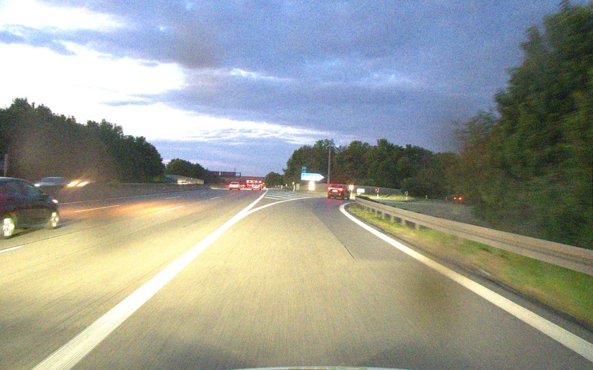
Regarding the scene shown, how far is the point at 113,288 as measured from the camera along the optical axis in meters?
6.85

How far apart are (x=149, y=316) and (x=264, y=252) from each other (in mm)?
5060

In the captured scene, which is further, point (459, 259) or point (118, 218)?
point (118, 218)

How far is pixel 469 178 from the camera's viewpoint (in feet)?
91.3

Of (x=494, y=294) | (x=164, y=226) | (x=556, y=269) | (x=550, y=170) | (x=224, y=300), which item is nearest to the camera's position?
(x=224, y=300)

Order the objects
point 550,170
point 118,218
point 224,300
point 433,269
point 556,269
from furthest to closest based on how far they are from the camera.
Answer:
point 118,218 > point 550,170 > point 433,269 > point 556,269 > point 224,300

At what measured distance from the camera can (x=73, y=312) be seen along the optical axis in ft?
18.6

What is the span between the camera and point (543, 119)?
19.0 meters

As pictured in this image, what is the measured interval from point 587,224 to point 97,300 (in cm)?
1169

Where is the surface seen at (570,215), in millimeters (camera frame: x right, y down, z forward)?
(7360, 868, 13616)

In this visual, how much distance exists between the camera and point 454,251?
11.4 m

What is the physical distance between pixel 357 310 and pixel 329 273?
7.88 ft

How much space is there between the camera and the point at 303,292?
267 inches

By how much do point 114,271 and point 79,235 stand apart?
597 cm

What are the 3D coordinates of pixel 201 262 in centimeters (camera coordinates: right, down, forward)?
(-183, 141, 915)

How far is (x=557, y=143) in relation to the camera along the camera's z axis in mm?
18009

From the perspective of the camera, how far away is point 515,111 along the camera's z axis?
64.9 ft

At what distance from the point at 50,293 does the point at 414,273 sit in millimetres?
5537

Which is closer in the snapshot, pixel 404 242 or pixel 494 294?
pixel 494 294

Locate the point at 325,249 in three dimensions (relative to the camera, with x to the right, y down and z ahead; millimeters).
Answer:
(544, 1437, 11090)

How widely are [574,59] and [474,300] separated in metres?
14.5

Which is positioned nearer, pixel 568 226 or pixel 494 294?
pixel 494 294

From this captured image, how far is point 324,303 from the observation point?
6.26 meters
